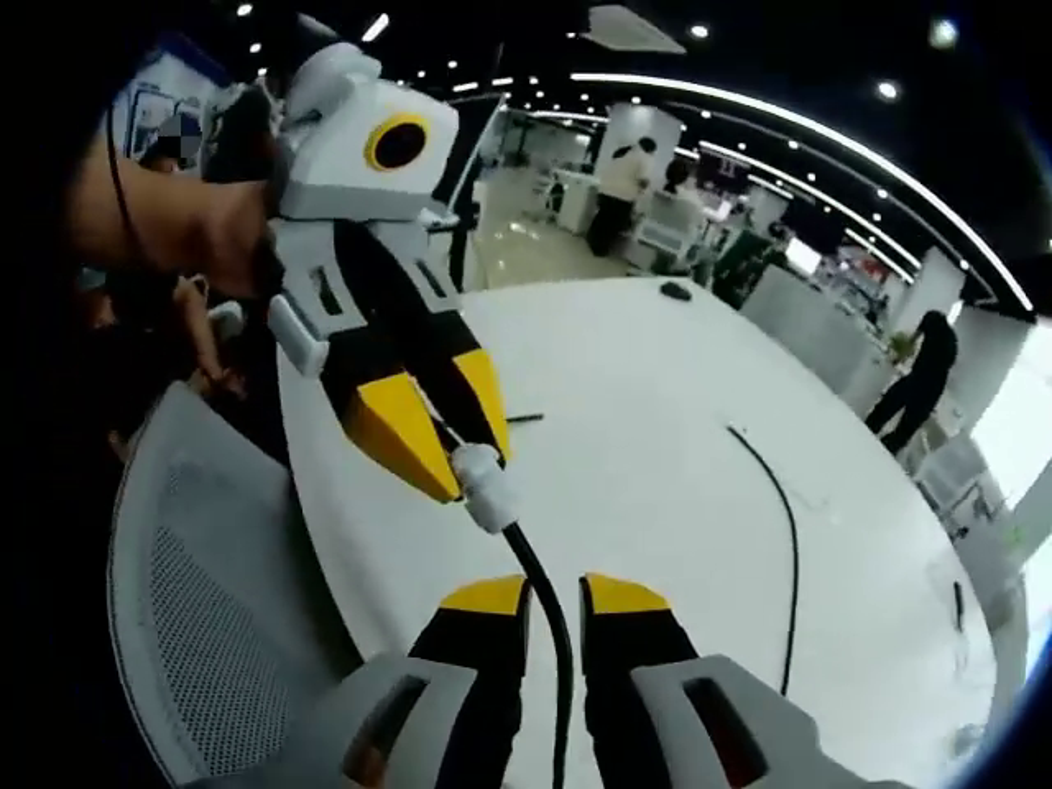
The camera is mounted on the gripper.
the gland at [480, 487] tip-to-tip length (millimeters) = 34
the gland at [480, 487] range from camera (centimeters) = 11.8
